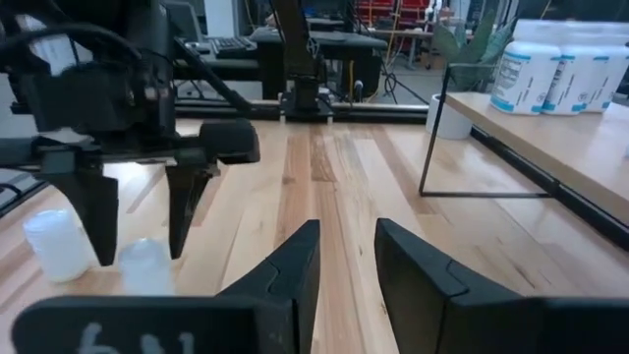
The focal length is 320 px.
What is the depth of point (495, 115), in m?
0.311
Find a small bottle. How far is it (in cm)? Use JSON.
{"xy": [55, 239], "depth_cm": 26.9}
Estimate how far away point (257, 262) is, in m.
0.326
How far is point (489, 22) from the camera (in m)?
0.651
